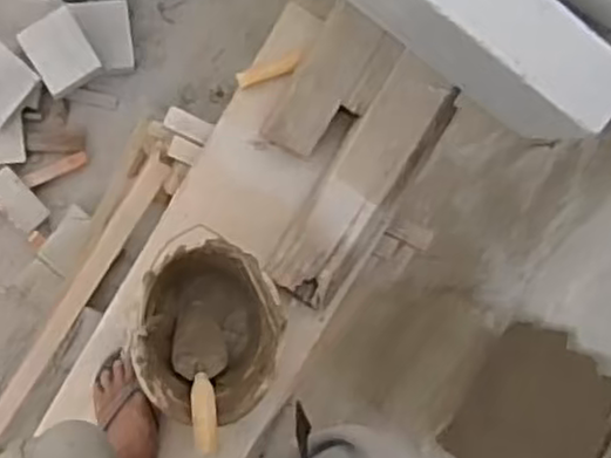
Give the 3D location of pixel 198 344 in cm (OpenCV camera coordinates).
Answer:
(-17.3, 18.6, 129.2)

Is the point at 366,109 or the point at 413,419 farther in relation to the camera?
the point at 413,419

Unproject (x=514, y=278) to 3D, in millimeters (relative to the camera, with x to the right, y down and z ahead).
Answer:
(379, 99, 1608)

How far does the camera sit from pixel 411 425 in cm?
161.7

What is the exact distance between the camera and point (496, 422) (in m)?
1.379

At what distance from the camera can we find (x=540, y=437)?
1255 millimetres

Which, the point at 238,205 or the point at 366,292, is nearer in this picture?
the point at 238,205

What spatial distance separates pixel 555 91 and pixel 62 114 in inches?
74.05

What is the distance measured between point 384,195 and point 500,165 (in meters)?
0.740

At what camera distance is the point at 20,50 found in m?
2.586

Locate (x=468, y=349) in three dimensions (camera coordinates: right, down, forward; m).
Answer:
(0.295, 0.230, 1.574)

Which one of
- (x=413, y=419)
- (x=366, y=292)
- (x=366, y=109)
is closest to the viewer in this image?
(x=366, y=109)

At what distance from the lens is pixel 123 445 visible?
4.115 ft

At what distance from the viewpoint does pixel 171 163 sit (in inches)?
57.71

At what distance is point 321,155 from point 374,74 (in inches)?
5.62

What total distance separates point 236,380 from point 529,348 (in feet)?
1.584

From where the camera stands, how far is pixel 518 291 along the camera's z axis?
155.9cm

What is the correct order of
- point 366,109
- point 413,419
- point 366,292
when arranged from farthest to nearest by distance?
point 366,292 → point 413,419 → point 366,109

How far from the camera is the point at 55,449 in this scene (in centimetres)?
83.1

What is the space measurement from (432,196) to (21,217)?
1.299 meters

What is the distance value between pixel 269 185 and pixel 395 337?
0.718 metres

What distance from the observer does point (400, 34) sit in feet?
4.320

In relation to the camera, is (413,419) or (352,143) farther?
(413,419)
